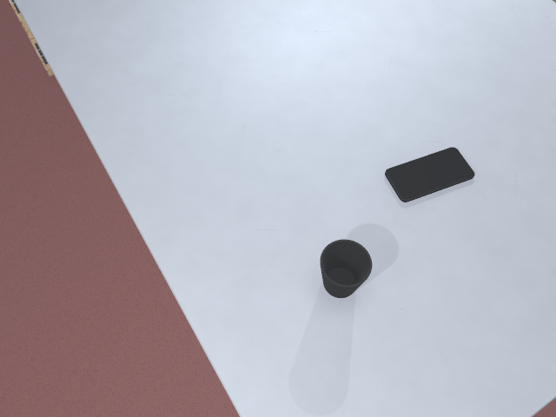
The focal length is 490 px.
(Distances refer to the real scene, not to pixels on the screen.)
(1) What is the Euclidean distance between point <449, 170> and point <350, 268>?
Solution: 27.3 cm
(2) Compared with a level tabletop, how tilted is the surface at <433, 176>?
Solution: 0°
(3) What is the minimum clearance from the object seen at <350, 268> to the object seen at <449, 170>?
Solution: 16.2 cm
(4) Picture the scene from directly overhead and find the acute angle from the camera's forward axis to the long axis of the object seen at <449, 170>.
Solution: 67°
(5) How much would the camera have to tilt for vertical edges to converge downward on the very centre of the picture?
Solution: 30°
